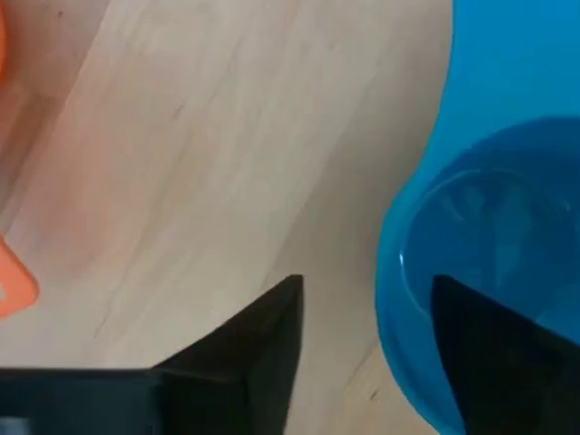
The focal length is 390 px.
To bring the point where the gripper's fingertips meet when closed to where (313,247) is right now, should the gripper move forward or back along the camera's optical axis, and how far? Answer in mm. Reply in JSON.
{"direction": "forward", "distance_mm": 37}

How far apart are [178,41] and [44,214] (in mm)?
82

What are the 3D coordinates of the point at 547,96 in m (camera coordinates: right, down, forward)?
(0.053, -0.025, 0.075)

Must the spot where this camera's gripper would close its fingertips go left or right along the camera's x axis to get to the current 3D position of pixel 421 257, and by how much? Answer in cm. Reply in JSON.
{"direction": "right", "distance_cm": 2.5}

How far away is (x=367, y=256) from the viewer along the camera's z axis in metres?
0.143

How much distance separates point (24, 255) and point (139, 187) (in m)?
0.053

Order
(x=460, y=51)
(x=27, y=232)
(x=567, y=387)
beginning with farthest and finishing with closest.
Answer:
1. (x=27, y=232)
2. (x=460, y=51)
3. (x=567, y=387)

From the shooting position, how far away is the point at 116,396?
0.037 meters

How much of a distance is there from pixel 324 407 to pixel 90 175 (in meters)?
0.125

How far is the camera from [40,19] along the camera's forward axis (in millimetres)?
149

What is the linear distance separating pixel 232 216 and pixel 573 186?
0.114 meters

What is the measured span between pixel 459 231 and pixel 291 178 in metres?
0.062

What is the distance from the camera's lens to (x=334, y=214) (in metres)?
0.143

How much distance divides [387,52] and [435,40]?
17 millimetres

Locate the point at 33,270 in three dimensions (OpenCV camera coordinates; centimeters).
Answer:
(-9.8, 2.0, 15.9)

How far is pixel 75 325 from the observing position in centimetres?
16.0

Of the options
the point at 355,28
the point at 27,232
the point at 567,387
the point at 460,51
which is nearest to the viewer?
the point at 567,387

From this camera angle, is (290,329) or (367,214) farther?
(367,214)

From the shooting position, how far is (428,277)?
13.3 cm

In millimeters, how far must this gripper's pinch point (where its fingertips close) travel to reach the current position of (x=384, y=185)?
47

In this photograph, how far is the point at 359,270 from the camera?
5.66 inches

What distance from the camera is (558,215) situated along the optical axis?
0.124 m

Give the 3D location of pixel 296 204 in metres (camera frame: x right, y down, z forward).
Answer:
(0.003, -0.005, 0.144)

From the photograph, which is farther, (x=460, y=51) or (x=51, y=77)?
(x=51, y=77)

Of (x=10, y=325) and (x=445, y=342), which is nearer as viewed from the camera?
(x=445, y=342)

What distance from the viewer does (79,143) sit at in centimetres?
15.2

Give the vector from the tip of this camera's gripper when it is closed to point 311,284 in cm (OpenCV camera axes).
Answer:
(-1.3, 0.5, 3.9)
